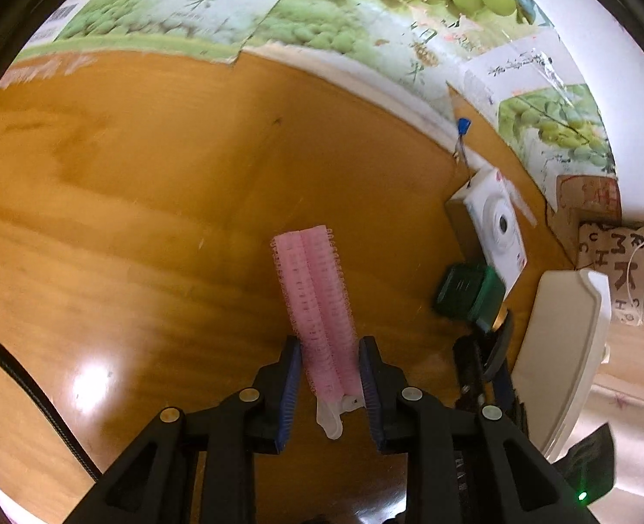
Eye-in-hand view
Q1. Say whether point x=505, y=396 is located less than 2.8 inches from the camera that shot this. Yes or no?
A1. No

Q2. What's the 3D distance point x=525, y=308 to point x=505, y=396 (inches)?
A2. I get 4.3 inches.

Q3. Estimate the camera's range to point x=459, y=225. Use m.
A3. Looks like 0.158 meters.

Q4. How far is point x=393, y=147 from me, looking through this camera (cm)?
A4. Somewhere near 14.3 centimeters.

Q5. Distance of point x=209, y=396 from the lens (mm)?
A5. Close to 113 millimeters.

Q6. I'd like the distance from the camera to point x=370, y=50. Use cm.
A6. Around 13.3 centimeters.

